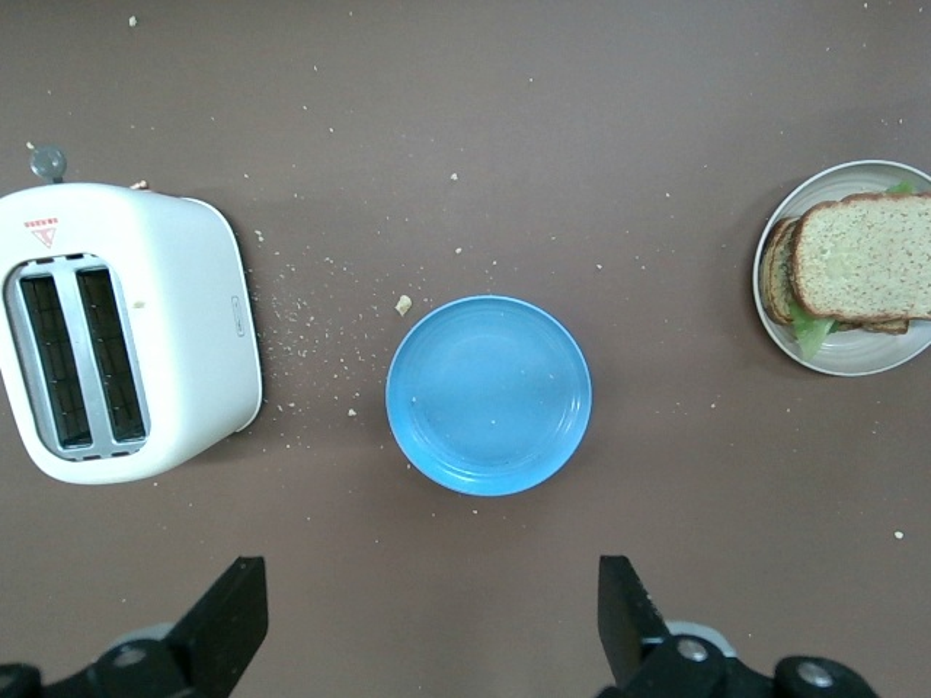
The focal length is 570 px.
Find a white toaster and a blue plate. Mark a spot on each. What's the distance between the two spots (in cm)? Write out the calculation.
White toaster: at (131, 352), depth ≈ 39.8 cm
Blue plate: at (489, 384), depth ≈ 55.8 cm
Difference in the image plane ≈ 26.2 cm
Depth difference = 55.8 - 39.8 = 16.0 cm
Distance = sqrt(difference in the image plane^2 + depth difference^2) = sqrt(26.2^2 + 16.0^2) = 30.7 cm
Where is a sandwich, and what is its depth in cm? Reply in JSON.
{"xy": [845, 265], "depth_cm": 48.0}
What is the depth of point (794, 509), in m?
0.576
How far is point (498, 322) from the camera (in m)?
0.544
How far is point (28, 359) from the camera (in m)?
0.405
